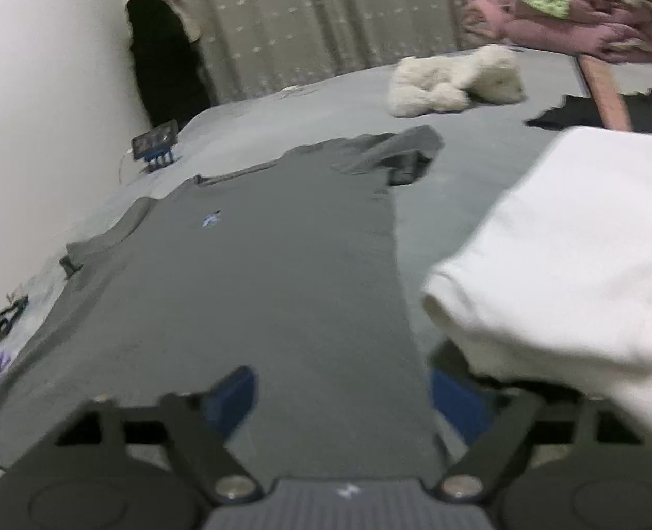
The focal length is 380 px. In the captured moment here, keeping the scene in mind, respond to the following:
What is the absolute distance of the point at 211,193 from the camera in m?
0.616

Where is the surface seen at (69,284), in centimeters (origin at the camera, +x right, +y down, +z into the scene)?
(-39.7, 2.5, 49.8)

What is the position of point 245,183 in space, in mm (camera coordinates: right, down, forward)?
(-131, -132, 604)

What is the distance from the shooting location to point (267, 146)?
80.7cm

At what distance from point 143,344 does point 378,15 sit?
2.560m

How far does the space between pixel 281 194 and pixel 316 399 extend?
33.8 centimetres

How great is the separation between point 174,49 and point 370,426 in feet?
8.219

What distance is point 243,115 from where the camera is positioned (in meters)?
1.319

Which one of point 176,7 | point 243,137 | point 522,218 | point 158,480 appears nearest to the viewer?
point 158,480

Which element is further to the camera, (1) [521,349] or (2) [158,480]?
(1) [521,349]

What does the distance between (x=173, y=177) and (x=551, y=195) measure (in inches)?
33.67

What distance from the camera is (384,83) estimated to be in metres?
1.096

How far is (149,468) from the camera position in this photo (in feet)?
0.183

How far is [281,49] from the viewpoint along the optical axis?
2.280 m

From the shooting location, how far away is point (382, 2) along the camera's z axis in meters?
2.092

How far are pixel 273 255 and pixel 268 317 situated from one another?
9.3 cm

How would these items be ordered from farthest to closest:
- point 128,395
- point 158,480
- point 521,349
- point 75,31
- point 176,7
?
point 176,7, point 75,31, point 128,395, point 521,349, point 158,480

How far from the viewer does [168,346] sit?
310 mm

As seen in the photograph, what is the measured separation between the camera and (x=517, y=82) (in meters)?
0.633

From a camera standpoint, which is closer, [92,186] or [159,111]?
[92,186]

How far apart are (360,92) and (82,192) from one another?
4.631 feet

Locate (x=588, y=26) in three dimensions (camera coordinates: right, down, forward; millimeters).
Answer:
(840, -804, 856)

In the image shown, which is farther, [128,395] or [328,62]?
[328,62]
